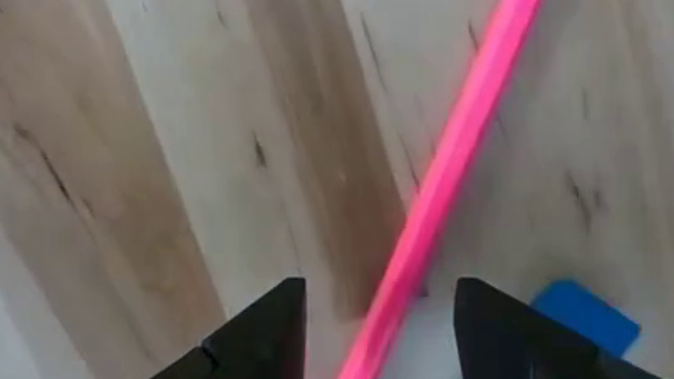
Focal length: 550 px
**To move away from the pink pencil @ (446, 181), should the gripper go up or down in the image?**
Down

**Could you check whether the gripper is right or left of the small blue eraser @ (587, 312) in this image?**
Left

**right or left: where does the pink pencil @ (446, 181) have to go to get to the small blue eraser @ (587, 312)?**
Right

